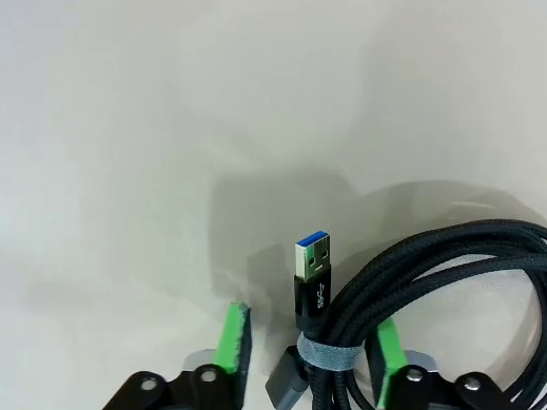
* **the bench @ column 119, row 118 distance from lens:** 0.136 meters
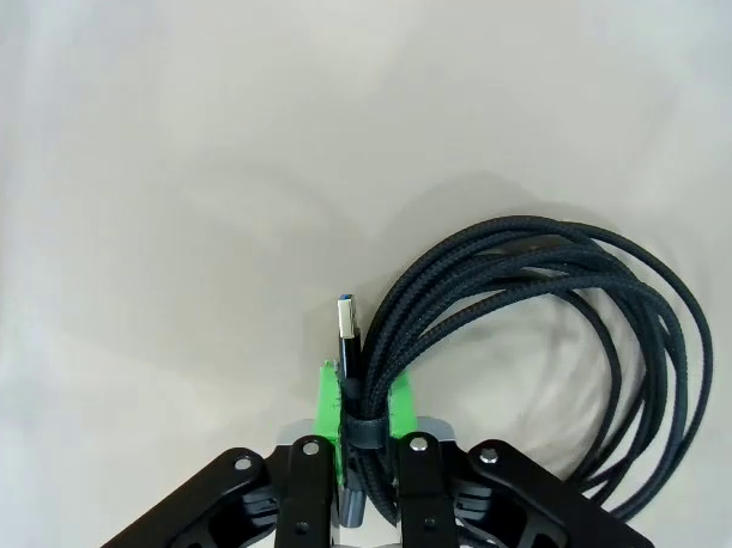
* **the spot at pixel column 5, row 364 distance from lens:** 0.152 meters
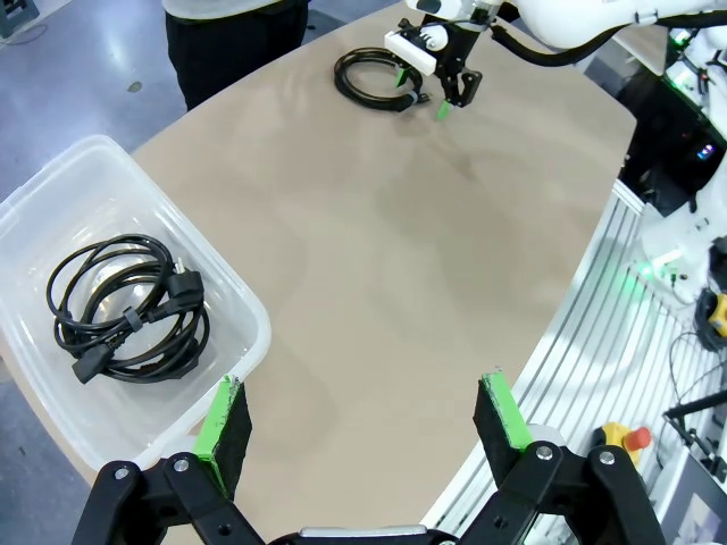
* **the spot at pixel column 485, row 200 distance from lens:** 0.580 meters
